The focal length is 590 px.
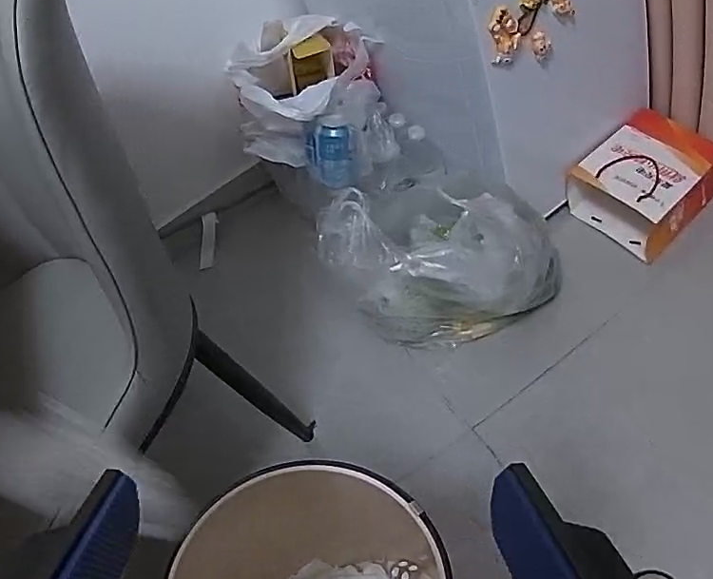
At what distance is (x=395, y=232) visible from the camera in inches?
35.61

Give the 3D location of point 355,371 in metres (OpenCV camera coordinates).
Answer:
(-0.002, 0.143, 1.023)

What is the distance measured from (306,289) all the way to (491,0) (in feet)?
2.192

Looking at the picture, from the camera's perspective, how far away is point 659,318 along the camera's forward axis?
35.71 inches

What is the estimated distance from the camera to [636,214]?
3.067ft

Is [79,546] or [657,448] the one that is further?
[657,448]

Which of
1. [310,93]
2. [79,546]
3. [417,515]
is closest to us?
[79,546]

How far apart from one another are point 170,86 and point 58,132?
0.784 meters

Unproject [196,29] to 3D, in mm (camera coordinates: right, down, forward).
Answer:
(-319, -537, 1088)

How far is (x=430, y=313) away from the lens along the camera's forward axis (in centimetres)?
95.6

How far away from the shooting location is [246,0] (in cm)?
110.2

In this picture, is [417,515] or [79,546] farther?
[417,515]

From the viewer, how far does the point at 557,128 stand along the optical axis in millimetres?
957

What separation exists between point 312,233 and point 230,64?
0.408 meters

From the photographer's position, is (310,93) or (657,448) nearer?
(657,448)

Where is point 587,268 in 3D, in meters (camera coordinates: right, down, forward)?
(0.422, -0.041, 1.010)

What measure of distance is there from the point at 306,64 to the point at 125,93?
37.9 cm

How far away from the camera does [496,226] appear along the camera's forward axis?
2.644 feet

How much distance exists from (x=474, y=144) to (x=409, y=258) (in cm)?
24.0

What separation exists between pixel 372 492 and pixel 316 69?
2.784 ft

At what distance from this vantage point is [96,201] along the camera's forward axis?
467 millimetres

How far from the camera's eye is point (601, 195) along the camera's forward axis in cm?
99.4

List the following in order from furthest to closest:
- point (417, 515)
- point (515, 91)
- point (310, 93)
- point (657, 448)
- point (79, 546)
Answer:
point (310, 93) > point (515, 91) > point (657, 448) > point (417, 515) > point (79, 546)
